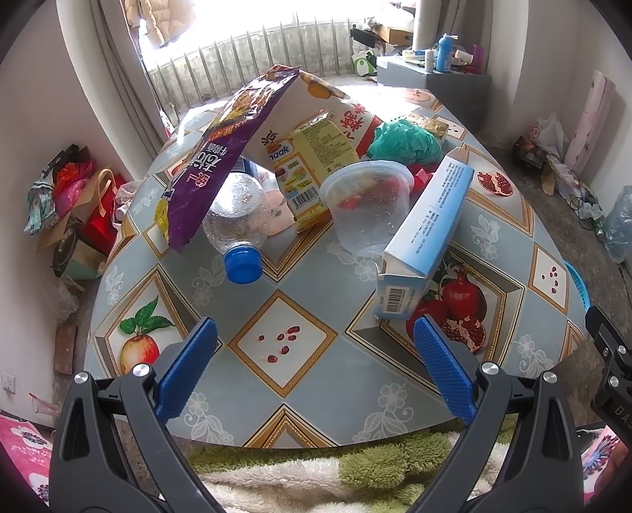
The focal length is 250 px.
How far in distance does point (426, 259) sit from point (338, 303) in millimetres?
91

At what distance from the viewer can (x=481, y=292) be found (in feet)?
0.619

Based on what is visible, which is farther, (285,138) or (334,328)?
(285,138)

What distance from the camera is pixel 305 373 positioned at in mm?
176

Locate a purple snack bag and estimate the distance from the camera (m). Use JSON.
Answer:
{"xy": [227, 152], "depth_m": 0.195}

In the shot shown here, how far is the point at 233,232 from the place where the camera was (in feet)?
0.669

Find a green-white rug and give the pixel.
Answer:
[315,473]

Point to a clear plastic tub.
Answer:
[367, 204]

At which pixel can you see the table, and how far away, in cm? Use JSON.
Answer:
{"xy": [235, 389], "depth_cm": 17.2}

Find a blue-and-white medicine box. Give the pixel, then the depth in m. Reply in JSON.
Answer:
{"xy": [428, 233], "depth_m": 0.147}

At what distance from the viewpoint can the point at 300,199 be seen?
241mm

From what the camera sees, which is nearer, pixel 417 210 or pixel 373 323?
pixel 417 210

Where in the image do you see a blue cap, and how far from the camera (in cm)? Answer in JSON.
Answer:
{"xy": [243, 265], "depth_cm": 18.5}

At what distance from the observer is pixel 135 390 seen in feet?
0.171

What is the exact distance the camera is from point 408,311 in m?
0.172

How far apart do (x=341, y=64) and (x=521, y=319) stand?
7.996 feet

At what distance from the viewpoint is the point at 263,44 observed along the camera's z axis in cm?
151.5

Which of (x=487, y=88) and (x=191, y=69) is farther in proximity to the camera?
(x=191, y=69)

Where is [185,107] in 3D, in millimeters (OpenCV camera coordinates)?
(-1279, -1448, 1849)

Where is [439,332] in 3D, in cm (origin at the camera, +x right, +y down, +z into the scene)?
(5.0, 3.1, 8.9)

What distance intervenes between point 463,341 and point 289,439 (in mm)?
157

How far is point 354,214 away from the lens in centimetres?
19.3

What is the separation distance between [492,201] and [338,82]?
2.016 metres
